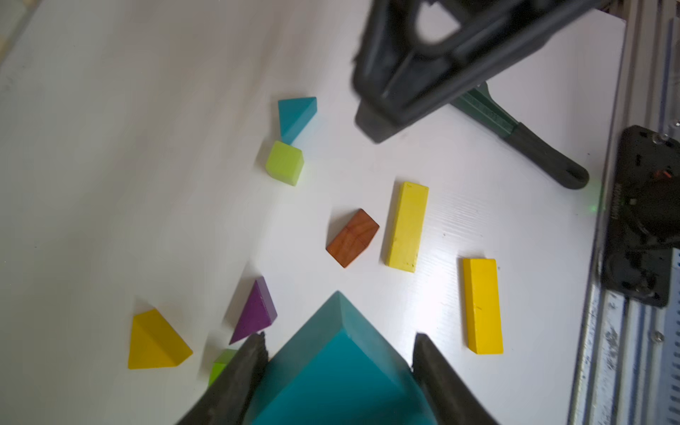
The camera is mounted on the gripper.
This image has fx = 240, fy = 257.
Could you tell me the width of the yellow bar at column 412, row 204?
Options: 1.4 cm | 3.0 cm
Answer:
3.0 cm
